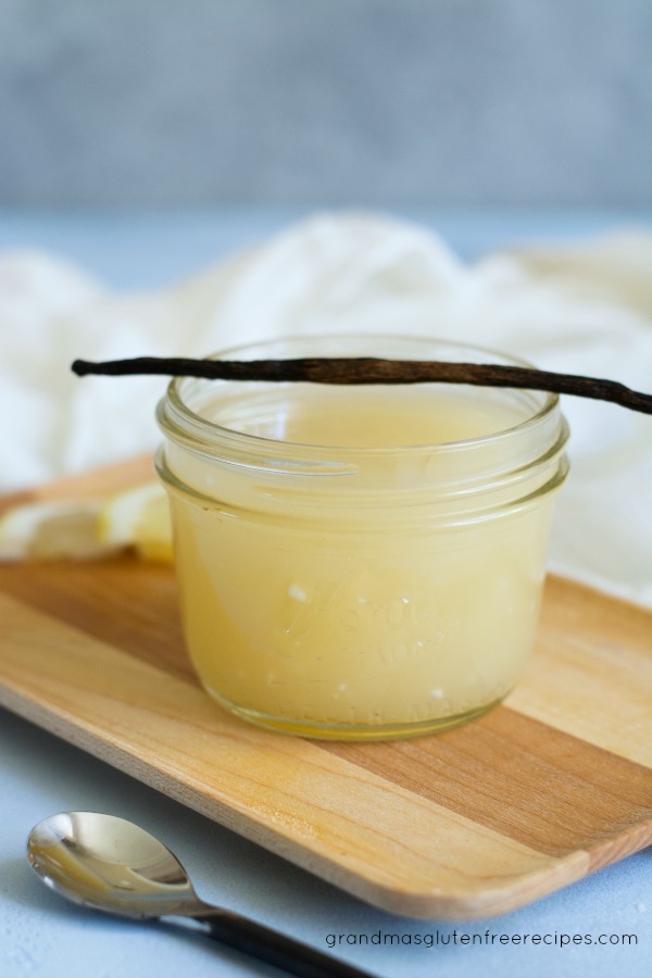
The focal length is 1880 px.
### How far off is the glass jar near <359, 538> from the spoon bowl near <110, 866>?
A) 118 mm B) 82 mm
B)

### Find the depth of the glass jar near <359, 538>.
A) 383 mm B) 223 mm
A)

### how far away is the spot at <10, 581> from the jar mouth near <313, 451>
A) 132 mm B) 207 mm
A)

